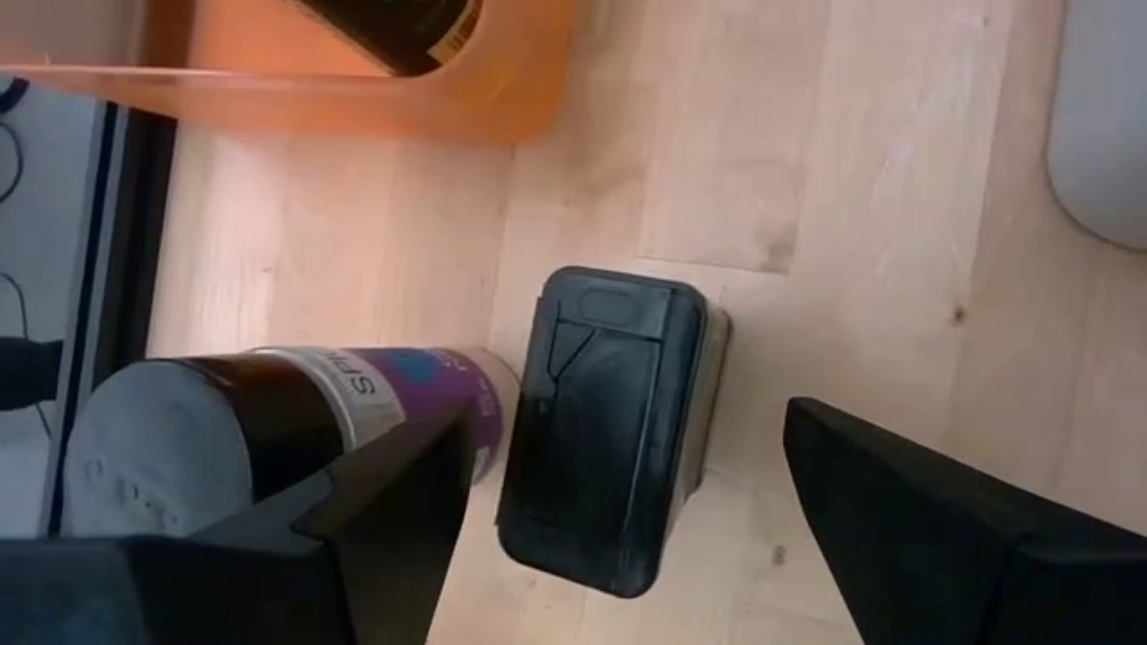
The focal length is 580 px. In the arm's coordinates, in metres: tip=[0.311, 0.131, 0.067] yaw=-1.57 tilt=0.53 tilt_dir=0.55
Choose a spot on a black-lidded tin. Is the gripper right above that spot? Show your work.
Black-lidded tin: pixel (610, 427)
Going straight down, the gripper lands at: (631, 429)
Offset right in the picture ~ -0.001 m
Offset up in the picture ~ 0.001 m
Picture right, in the arm's axes = (cos(yaw), sin(yaw)) = (cos(-1.57), sin(-1.57)) = (0.001, -1.000)
Picture up, in the arm's axes = (-sin(yaw), cos(yaw)) = (1.000, 0.001)
Move = offset right * picture right + offset up * picture up = -0.001 * (0.001, -1.000) + 0.001 * (1.000, 0.001) = (0.001, 0.001) m
Target = tip + move = (0.311, 0.131) + (0.001, 0.001) = (0.312, 0.132) m
Length of the move = sqrt(0.001**2 + 0.001**2) = 0.001 m
Lined up (within 0.02 m)? 0.001 < 0.02, so yes
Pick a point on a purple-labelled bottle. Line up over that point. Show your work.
Purple-labelled bottle: pixel (271, 416)
Going straight down, the gripper lands at: (631, 429)
Offset right in the picture ~ -0.057 m
Offset up in the picture ~ 0.003 m
Picture right, in the arm's axes = (cos(yaw), sin(yaw)) = (cos(-1.57), sin(-1.57)) = (0.001, -1.000)
Picture up, in the arm's axes = (-sin(yaw), cos(yaw)) = (1.000, 0.001)
Move = offset right * picture right + offset up * picture up = -0.057 * (0.001, -1.000) + 0.003 * (1.000, 0.001) = (0.003, 0.057) m
Target = tip + move = (0.311, 0.131) + (0.003, 0.057) = (0.314, 0.188) m
Length of the move = sqrt(0.003**2 + 0.057**2) = 0.057 m
Already lined up (within 0.02 m)? 0.057 >= 0.02, so no
